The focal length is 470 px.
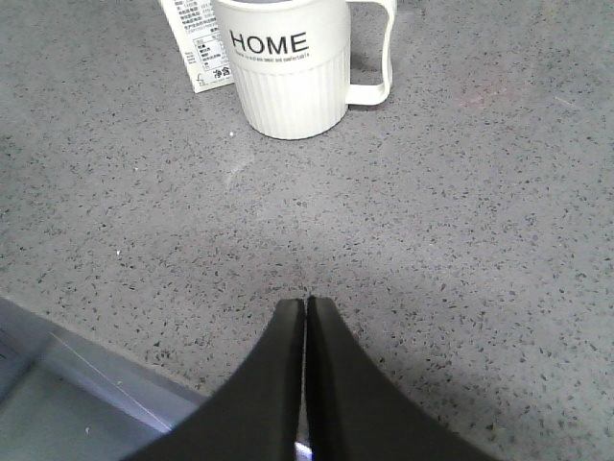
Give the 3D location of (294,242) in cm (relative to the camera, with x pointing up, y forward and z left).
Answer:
(-1.3, 26.8, 0.6)

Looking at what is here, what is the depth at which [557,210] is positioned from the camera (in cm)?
26.3

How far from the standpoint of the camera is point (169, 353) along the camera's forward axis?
235mm

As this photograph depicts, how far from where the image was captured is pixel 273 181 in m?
0.299

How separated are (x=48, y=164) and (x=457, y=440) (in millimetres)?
340

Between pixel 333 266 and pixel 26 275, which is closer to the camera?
pixel 333 266

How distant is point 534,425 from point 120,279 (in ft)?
0.710

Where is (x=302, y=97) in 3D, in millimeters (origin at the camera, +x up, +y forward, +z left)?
(75, 292, 1)

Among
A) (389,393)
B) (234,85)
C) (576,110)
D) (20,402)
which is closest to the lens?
(389,393)

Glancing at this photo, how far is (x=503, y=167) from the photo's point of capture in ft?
0.939

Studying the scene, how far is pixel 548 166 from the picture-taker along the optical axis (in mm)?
283

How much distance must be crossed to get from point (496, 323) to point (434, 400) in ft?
0.162

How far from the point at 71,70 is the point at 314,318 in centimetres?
38.4

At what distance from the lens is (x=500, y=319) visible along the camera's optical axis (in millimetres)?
227

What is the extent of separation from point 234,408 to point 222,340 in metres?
0.173

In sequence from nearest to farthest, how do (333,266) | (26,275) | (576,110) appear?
(333,266), (26,275), (576,110)

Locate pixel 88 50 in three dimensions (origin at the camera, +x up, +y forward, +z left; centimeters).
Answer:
(14.6, 41.2, 18.6)

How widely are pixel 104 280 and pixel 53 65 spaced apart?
235mm

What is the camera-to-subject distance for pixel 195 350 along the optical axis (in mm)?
235

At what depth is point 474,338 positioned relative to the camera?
0.223 m

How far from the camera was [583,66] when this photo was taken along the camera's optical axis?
33.6cm

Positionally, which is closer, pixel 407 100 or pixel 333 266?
pixel 333 266

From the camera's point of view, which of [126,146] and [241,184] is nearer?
[241,184]
